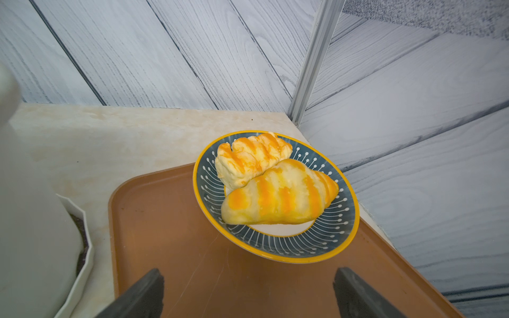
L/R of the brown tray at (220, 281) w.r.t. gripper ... left
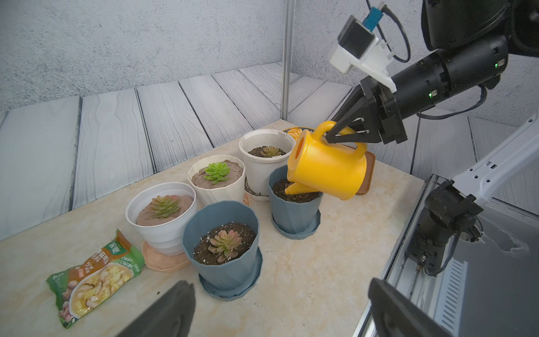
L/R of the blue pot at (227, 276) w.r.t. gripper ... left
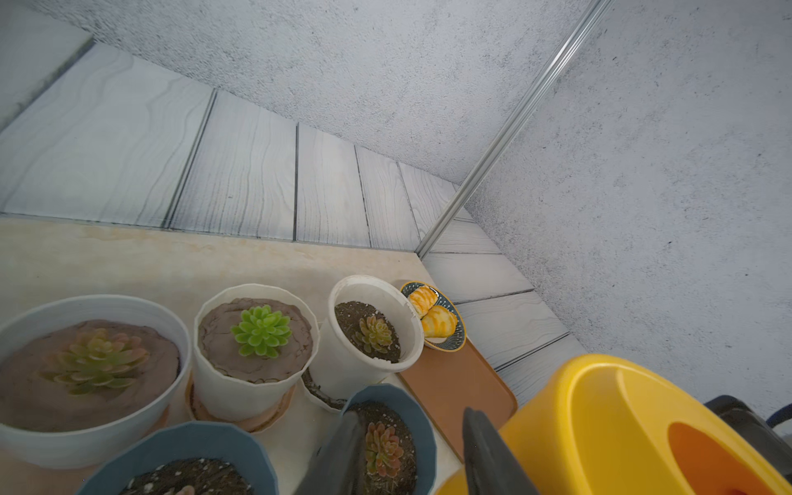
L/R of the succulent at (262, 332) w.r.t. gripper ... left
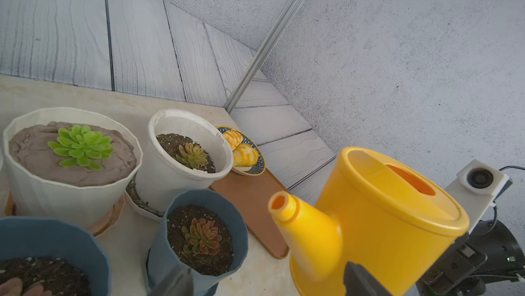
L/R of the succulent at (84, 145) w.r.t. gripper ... left
